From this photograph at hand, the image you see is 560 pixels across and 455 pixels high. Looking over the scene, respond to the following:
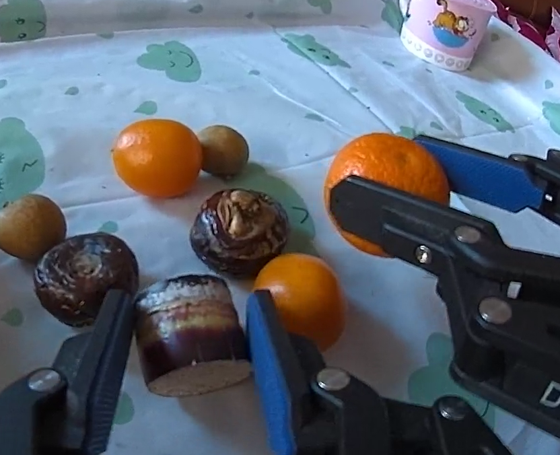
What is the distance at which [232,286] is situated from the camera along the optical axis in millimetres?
158

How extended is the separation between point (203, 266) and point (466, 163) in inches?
4.34

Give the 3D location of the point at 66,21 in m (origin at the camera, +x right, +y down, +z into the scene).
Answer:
(-0.162, -0.164, 0.262)

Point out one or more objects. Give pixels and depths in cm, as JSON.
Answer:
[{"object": "smaller orange", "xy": [158, 157], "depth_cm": 16.5}, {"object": "dark knobbly bulb", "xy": [86, 277], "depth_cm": 12.0}, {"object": "round tan fruit", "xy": [224, 151], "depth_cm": 18.7}, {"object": "pink cartoon cup", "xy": [446, 21], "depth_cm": 35.3}, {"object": "worktop", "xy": [268, 62], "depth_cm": 29.4}]

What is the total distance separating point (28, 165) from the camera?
169 millimetres

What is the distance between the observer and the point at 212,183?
0.634 feet

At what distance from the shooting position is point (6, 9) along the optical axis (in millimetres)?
235

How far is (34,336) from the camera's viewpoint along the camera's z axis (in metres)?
0.121

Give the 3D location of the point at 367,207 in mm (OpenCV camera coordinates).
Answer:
(26, -6, 121)

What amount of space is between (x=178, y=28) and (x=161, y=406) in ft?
0.974

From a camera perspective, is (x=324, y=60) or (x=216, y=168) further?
(x=324, y=60)

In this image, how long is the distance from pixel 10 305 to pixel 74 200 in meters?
0.058

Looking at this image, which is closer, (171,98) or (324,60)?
(171,98)

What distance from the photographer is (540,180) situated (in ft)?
0.420

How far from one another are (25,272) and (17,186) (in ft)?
0.165

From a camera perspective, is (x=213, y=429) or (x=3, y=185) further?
(x=3, y=185)

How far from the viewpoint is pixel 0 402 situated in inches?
2.37

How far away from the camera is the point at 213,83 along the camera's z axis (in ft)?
0.839
